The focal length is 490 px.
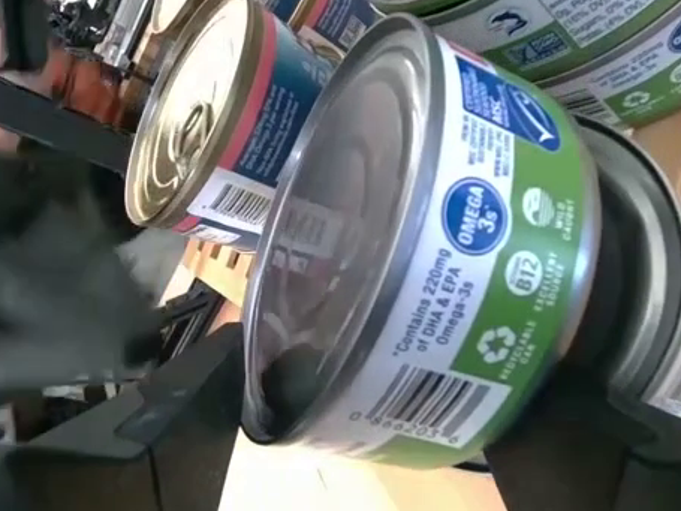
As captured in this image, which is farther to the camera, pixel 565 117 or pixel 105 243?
pixel 105 243

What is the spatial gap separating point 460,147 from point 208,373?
49mm

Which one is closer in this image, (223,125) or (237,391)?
(237,391)

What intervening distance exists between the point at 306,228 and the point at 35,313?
0.065m

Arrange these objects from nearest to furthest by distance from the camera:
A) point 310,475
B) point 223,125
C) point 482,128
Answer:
1. point 482,128
2. point 223,125
3. point 310,475

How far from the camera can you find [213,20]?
169 mm

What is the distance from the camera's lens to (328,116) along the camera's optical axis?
0.340 feet

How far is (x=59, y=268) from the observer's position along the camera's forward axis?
110 millimetres

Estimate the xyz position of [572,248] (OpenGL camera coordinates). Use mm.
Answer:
(34, 1, -73)

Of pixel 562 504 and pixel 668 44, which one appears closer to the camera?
pixel 562 504

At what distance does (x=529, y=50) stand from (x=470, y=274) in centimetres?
6.9

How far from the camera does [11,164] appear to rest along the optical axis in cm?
11.8

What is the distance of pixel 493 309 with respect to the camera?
0.070 metres

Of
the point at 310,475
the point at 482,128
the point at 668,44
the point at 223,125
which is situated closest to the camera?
the point at 482,128

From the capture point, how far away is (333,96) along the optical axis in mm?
103

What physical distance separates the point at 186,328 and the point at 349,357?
0.592 metres

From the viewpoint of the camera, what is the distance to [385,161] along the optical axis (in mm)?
78

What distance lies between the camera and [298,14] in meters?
0.213

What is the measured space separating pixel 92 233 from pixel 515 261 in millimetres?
106

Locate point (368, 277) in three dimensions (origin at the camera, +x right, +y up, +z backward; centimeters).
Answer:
(0.4, -0.3, -7.1)

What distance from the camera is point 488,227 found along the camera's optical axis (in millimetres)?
68

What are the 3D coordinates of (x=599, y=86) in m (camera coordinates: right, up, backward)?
(0.062, 0.040, -0.118)
